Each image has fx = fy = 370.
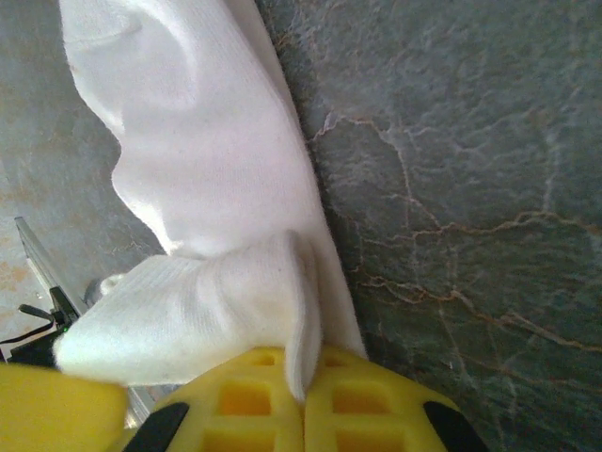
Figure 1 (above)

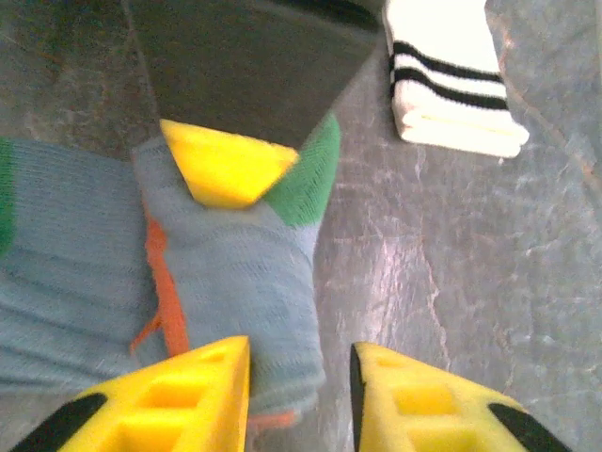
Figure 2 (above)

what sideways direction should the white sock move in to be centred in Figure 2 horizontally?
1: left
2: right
1
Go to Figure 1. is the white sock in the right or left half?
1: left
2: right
1
